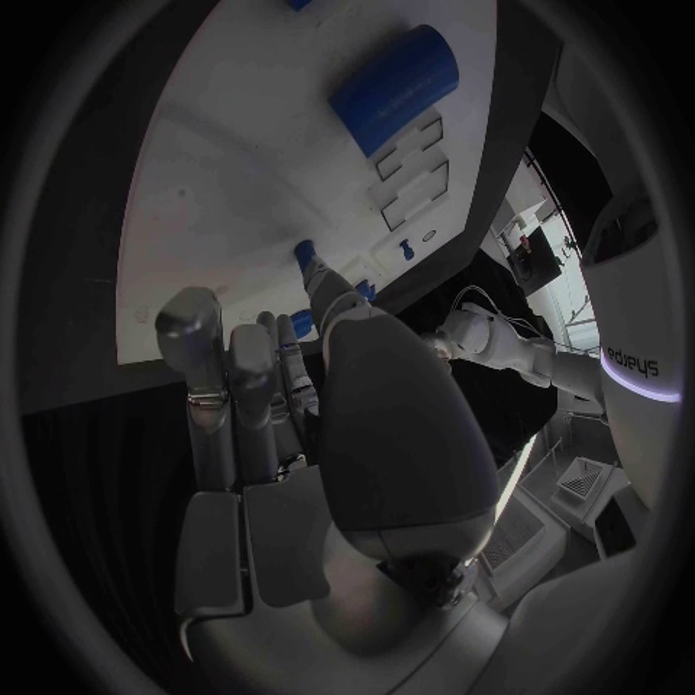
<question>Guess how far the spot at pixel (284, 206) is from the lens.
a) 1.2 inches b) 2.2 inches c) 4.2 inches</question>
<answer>c) 4.2 inches</answer>
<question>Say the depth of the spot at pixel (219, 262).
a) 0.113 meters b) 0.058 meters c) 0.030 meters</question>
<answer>a) 0.113 meters</answer>
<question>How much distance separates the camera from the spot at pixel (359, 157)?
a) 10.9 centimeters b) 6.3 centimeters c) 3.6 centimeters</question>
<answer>a) 10.9 centimeters</answer>
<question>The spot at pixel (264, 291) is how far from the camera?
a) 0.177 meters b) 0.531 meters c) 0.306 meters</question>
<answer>a) 0.177 meters</answer>
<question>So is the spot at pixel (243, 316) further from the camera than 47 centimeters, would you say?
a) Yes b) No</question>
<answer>b) No</answer>
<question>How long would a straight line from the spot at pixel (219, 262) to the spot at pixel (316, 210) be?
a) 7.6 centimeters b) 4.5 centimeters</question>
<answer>a) 7.6 centimeters</answer>
